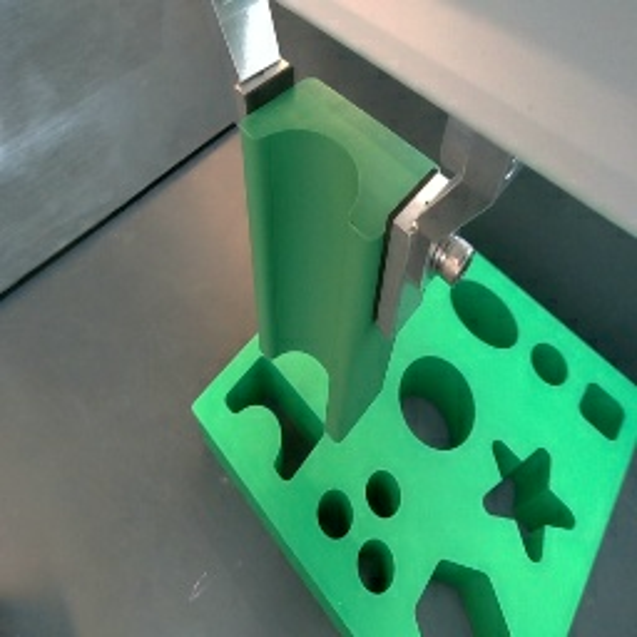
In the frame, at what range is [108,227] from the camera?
0.385m

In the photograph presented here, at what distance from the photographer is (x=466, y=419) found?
27.7 centimetres

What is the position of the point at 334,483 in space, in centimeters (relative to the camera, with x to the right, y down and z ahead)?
(1.5, 7.7, 24.1)

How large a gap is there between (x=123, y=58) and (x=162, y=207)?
0.390 ft

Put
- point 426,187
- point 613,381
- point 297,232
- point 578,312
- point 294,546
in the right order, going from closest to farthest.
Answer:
1. point 426,187
2. point 297,232
3. point 294,546
4. point 613,381
5. point 578,312

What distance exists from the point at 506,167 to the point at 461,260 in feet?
0.074

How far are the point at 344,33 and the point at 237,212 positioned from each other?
1.066 ft

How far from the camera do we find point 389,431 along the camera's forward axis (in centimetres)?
25.7

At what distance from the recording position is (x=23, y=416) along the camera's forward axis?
30.2 cm

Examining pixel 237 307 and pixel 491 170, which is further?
pixel 237 307

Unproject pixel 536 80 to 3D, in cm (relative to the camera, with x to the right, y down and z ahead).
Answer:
(3.7, -2.9, 6.4)

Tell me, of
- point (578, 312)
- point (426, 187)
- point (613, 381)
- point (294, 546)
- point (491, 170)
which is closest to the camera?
point (491, 170)

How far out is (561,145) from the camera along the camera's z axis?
2.56 inches

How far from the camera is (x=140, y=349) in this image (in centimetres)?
33.0

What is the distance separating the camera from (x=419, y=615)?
25.5cm

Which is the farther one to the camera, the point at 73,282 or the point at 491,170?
the point at 73,282

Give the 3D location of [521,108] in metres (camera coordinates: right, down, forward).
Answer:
(0.036, -0.027, 0.067)

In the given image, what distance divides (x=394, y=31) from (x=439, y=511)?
0.708 feet

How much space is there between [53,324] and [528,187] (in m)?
0.415

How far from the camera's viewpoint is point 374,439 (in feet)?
0.834

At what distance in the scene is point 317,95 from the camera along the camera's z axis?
13.5 centimetres

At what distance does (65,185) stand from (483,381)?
0.388 m

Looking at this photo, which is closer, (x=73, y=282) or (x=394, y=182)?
(x=394, y=182)
